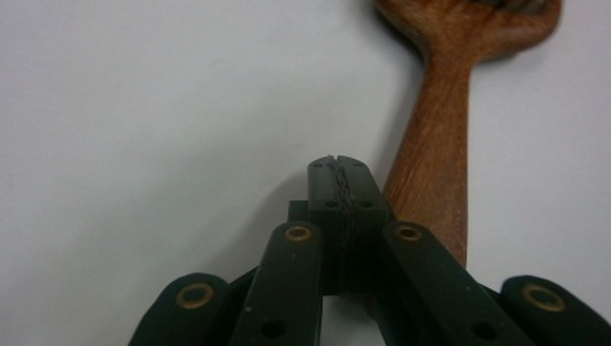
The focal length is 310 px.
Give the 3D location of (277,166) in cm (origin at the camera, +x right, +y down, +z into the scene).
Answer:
(-1.0, -0.2, 11.4)

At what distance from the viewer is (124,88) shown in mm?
123

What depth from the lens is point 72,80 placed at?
0.403ft

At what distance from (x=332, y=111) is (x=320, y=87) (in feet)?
0.04

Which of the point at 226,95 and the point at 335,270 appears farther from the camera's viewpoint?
the point at 226,95

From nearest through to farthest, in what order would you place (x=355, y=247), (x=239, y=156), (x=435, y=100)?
(x=355, y=247), (x=435, y=100), (x=239, y=156)

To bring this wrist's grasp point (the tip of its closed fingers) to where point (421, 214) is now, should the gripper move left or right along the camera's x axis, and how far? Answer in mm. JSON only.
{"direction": "right", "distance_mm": 21}

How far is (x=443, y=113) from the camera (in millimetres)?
93

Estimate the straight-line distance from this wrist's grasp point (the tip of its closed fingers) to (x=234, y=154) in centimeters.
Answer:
3.9

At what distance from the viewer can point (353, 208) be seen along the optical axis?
0.238 feet

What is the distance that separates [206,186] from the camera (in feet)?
0.36

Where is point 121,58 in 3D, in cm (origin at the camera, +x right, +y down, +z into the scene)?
(-7.5, -4.7, 12.7)

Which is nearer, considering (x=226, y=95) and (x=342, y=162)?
(x=342, y=162)

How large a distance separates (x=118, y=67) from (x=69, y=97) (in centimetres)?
2.2

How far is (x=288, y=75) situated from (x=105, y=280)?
0.10 m

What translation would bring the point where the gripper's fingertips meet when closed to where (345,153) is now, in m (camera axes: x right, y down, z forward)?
(0.005, -0.014, 0.005)

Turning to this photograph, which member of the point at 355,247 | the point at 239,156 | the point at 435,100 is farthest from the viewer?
the point at 239,156

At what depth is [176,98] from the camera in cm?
12.2

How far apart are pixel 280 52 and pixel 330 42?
22 mm

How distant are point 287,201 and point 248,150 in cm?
2.4

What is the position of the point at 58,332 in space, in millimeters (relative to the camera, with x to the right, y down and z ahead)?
(-74, 48, 94)

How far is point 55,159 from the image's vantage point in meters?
0.11

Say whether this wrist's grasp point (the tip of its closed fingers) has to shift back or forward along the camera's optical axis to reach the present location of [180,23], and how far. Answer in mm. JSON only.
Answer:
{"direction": "forward", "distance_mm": 22}

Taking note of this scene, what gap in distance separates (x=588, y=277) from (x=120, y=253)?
0.516 ft

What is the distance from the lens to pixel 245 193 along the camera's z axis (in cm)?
11.0

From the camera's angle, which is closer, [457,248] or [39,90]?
[457,248]

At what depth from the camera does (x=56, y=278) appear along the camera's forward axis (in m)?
0.10
